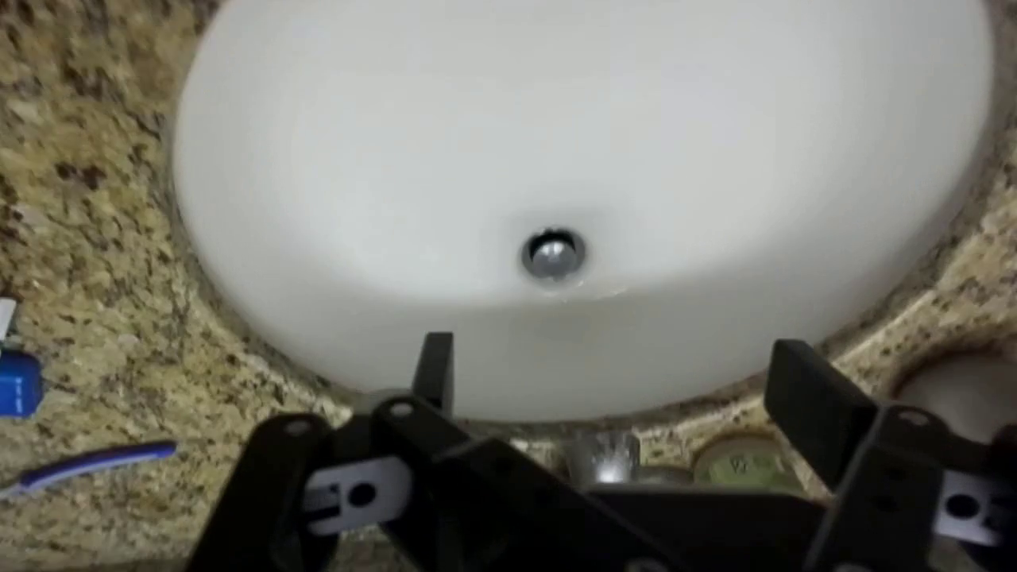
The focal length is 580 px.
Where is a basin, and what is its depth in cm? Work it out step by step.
Position in the image: (556, 119)
Opposite edges: (180, 210), (955, 210)
Apparent size = 955 - 180 = 775 px
True size ≈ 41.0 cm
Distance from the camera = focal length · true size / apparent size = 580 · 41.0 / 775 = 30.7 cm
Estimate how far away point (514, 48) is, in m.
0.274
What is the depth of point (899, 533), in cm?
8.0
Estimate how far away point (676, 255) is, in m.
0.351
